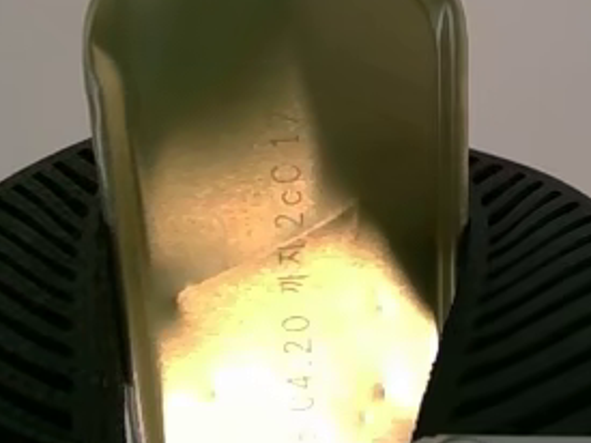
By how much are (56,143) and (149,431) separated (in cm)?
21.0

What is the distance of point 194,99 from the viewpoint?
104 millimetres

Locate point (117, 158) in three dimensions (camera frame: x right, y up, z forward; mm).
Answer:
(-22, 8, 106)

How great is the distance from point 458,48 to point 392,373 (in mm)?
46

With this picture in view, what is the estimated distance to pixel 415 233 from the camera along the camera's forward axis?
11.1 centimetres

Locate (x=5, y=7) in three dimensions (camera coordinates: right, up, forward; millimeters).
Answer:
(-93, 69, 270)

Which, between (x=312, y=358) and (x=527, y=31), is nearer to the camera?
(x=312, y=358)

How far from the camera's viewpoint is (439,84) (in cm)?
10.4

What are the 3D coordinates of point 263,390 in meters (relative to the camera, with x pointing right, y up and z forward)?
(-0.004, -0.023, 0.118)

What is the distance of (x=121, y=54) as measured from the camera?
3.99 inches

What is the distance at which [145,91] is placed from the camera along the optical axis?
10.3 cm

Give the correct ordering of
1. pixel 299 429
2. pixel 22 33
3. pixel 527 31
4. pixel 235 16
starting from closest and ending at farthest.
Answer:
pixel 235 16 → pixel 299 429 → pixel 22 33 → pixel 527 31

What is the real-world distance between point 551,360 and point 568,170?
1.748ft

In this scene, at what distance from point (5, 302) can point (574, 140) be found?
1.743 feet

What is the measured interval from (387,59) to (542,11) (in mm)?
398

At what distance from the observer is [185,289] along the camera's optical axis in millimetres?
113

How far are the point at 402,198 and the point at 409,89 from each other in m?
0.015

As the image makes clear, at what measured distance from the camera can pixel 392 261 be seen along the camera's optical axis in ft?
0.367

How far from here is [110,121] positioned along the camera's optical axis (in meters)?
0.105

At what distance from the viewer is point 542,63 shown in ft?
1.621

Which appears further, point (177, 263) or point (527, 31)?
point (527, 31)

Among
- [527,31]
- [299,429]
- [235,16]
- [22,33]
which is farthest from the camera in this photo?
[527,31]
